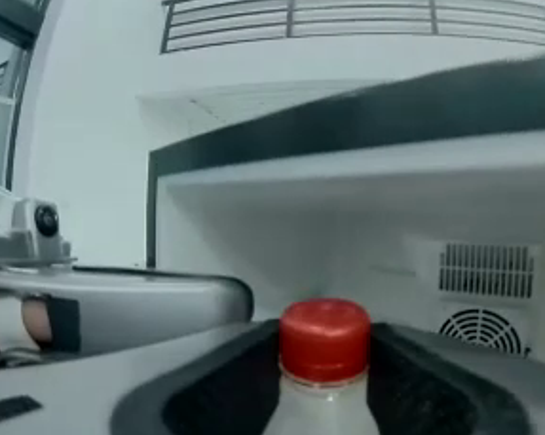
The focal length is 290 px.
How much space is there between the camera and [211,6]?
2920mm

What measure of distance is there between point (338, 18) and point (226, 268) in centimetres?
325.8

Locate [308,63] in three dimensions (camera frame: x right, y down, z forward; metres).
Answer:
(0.307, -1.475, 2.483)

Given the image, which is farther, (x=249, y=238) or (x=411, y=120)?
(x=249, y=238)

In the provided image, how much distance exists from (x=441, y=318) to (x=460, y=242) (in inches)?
3.11

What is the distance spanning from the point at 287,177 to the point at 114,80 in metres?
3.340

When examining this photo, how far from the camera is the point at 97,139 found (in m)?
2.606

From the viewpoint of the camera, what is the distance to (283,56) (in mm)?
2551

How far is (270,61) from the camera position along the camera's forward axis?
8.498ft

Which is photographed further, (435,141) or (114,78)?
(114,78)

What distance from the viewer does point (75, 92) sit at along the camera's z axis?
7.393ft

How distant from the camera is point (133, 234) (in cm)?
322.1

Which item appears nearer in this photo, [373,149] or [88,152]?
[373,149]

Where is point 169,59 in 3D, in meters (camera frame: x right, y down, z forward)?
(-1.211, -1.717, 2.909)

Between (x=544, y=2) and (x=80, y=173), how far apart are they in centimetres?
540.7

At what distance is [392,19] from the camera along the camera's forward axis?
2394mm

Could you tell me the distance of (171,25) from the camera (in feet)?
10.082

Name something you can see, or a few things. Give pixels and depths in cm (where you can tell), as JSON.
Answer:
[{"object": "red cap", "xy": [325, 342]}, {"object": "fan grille", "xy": [487, 333], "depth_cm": 21.2}]
